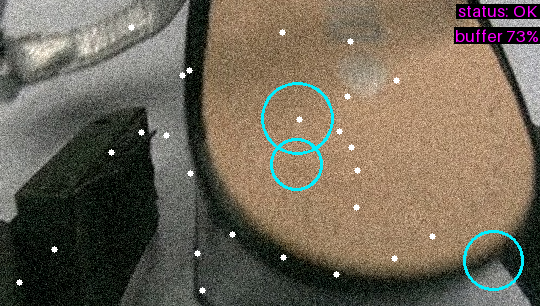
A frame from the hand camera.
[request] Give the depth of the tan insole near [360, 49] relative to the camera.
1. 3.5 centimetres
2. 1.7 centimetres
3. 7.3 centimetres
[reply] 3.
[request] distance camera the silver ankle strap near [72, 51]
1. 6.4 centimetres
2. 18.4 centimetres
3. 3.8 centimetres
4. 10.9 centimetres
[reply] 4.
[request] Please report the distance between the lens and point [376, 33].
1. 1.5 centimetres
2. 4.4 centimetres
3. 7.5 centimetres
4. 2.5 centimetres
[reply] 3.
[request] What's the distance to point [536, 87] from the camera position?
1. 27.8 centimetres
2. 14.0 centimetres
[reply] 2.
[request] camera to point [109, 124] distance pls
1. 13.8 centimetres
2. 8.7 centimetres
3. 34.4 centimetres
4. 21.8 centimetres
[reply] 2.
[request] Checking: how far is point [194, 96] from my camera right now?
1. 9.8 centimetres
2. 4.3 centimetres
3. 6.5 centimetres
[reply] 3.
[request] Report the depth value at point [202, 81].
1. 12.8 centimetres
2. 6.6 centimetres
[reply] 2.
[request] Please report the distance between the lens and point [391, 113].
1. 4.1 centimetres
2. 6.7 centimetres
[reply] 2.
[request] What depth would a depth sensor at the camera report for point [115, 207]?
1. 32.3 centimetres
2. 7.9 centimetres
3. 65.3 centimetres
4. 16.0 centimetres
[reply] 2.
